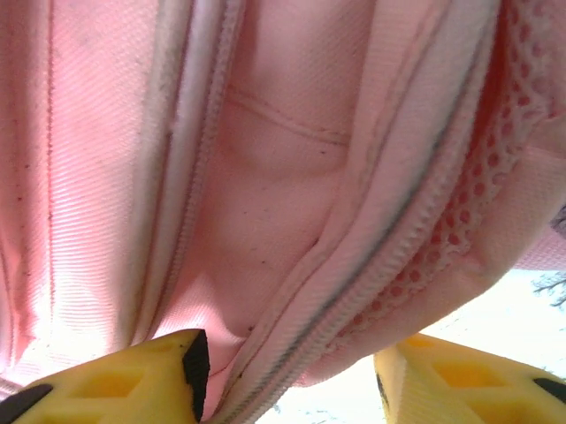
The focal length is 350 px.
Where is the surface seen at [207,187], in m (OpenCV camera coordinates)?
(-0.020, -0.006, 0.089)

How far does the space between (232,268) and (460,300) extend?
0.180ft

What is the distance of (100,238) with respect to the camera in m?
0.085

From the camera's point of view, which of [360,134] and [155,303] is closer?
[360,134]

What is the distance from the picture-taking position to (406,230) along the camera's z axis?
6.6 centimetres

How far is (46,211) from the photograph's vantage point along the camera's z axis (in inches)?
3.36

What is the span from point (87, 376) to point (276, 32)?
7.8cm

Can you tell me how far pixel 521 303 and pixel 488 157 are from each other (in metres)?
0.072

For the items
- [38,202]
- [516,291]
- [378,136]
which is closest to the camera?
[378,136]

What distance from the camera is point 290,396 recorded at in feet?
0.499

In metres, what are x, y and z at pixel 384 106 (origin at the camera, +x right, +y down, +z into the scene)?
(0.018, -0.019, 0.062)

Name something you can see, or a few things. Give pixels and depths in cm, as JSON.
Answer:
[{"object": "backpack", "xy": [284, 203], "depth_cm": 8.4}]

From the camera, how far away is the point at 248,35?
71 mm

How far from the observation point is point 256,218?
3.42 inches

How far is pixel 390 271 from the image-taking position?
6.8cm

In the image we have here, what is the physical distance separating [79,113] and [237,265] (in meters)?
0.051

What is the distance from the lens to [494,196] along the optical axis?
0.066 meters

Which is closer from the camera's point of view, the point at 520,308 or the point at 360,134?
the point at 360,134
